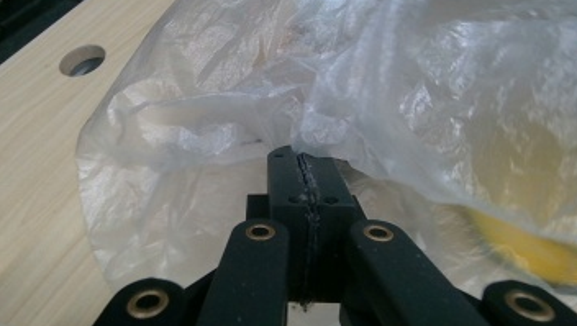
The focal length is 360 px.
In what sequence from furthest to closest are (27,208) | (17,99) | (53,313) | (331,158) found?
(17,99) > (27,208) > (53,313) > (331,158)

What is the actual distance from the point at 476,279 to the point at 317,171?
0.408 ft

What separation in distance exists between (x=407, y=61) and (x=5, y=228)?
302mm

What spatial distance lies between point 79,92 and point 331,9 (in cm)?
28.4

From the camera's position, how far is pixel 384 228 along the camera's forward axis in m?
0.078

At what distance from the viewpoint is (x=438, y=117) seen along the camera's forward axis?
0.142m

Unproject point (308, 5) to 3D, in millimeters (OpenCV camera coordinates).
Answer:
(9, -74, 165)

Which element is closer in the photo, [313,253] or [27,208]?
[313,253]

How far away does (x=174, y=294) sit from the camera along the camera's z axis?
0.059m

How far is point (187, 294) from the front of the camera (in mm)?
61

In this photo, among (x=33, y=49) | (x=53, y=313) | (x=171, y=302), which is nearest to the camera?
(x=171, y=302)

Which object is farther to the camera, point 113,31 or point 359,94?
point 113,31

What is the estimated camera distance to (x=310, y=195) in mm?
88

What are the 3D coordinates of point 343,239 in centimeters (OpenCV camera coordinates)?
(1.2, 1.8, 8.3)

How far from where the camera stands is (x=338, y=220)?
3.26 inches

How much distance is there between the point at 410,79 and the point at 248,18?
0.083 metres

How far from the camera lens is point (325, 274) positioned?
0.085m

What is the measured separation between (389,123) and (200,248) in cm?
11.6

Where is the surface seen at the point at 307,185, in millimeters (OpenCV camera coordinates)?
(5, 6, 92)

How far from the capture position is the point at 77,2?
1612mm

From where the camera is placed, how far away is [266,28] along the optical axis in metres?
0.167

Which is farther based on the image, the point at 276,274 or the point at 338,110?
the point at 338,110
